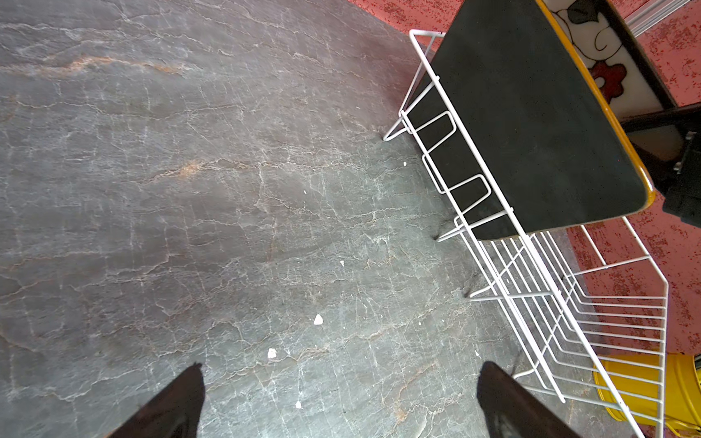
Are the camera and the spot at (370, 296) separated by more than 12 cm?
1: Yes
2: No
1: Yes
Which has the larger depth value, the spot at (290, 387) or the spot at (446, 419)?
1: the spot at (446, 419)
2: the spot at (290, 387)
1: the spot at (446, 419)
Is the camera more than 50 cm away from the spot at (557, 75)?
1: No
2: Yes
1: No
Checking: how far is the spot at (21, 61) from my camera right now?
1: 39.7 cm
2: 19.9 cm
2: 19.9 cm
